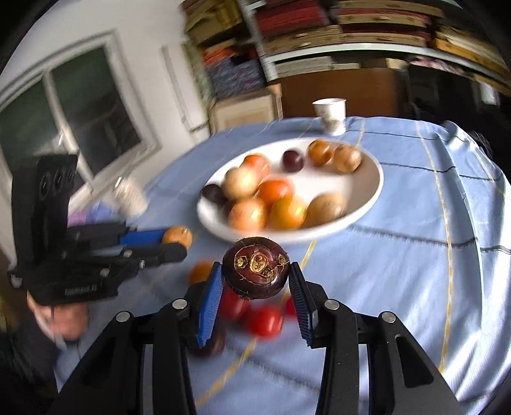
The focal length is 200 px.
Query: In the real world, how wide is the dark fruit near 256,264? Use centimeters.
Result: Roughly 3.9cm.
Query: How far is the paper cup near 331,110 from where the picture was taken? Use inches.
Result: Roughly 14.7in from the viewpoint.
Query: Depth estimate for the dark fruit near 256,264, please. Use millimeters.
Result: The depth is 110mm.
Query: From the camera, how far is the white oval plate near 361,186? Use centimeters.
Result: About 22.9cm.
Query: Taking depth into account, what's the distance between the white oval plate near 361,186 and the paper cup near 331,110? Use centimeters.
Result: Close to 25.1cm.
